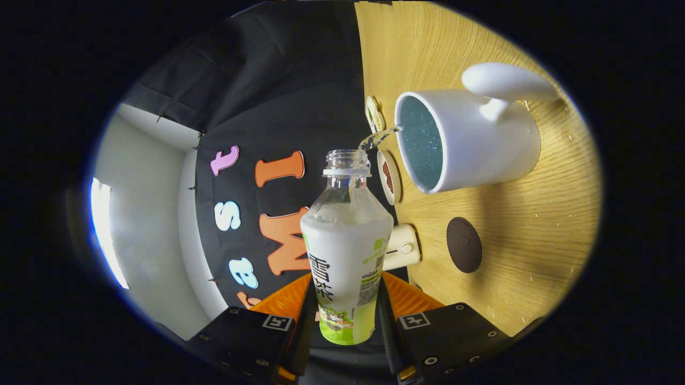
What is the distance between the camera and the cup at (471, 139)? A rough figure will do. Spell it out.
Six centimetres
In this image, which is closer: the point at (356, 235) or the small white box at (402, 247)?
The point at (356, 235)
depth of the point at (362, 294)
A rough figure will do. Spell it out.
Ten centimetres
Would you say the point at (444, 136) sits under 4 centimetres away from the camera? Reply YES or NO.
NO
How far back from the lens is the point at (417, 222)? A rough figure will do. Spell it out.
Forty-one centimetres
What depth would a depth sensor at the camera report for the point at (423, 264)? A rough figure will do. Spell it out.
Thirty-nine centimetres
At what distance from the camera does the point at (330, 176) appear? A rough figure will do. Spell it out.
Ten centimetres
